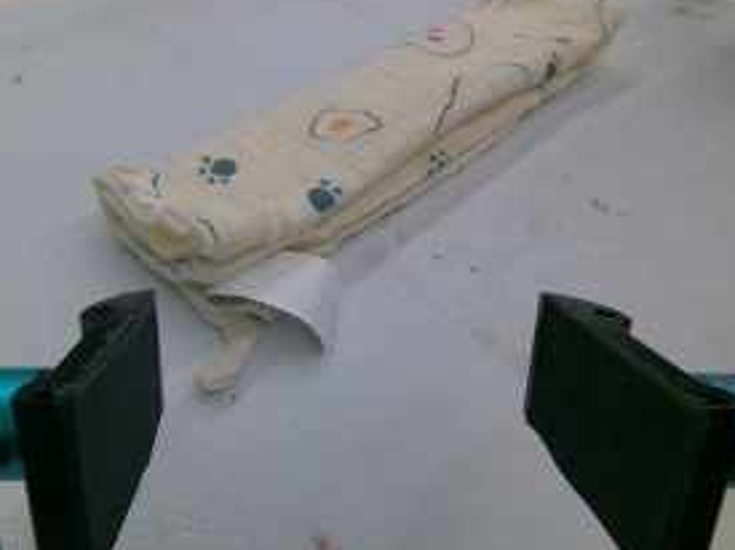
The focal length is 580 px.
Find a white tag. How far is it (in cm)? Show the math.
Pixel: (289, 284)
Edges: (269, 319), (293, 254)
Apparent size = √((293 - 269)² + (319 - 254)²) = 69 px
Actual size ≈ 2.4 cm
Distance = focal length · actual size / apparent size = 580 · 2.4 / 69 = 20.2 cm
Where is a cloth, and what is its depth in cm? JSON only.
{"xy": [295, 180], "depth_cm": 21.1}
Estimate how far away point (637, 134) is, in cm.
28.6
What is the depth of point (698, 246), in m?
0.237
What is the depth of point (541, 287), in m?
0.219
